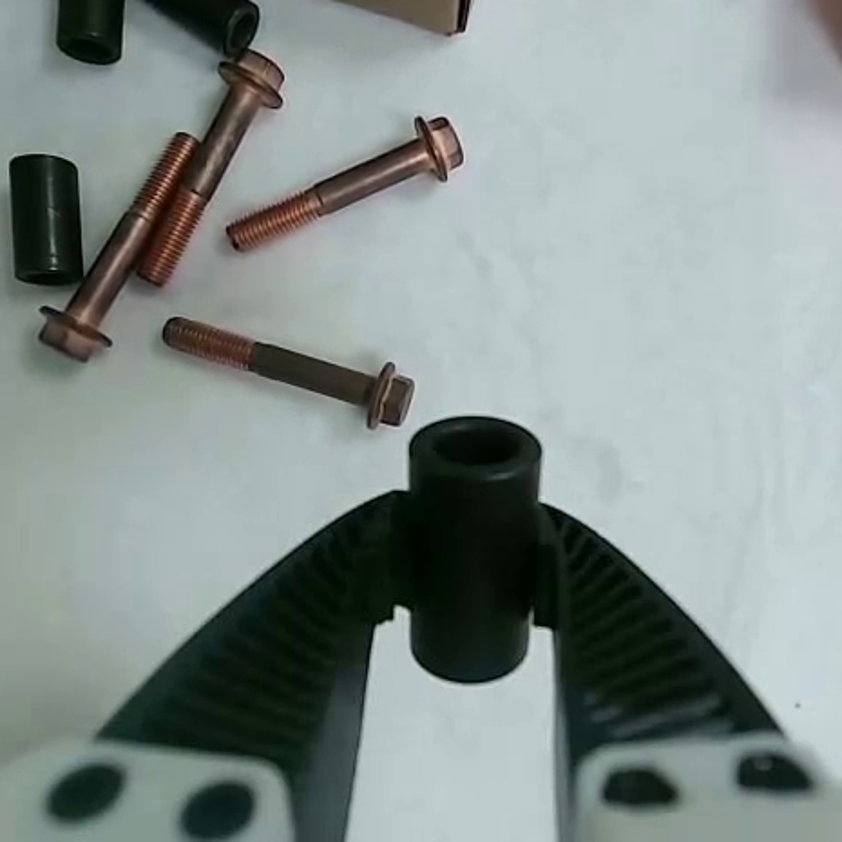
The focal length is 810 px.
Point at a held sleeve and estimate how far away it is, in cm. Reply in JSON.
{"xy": [475, 489], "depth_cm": 12.3}
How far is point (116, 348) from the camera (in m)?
0.242
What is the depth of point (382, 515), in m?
0.132
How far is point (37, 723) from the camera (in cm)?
22.9
